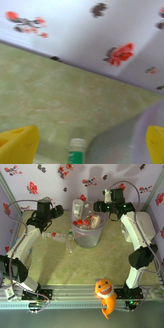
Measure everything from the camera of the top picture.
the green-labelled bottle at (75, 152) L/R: Left.
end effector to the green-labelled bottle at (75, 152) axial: 13.0 centimetres.
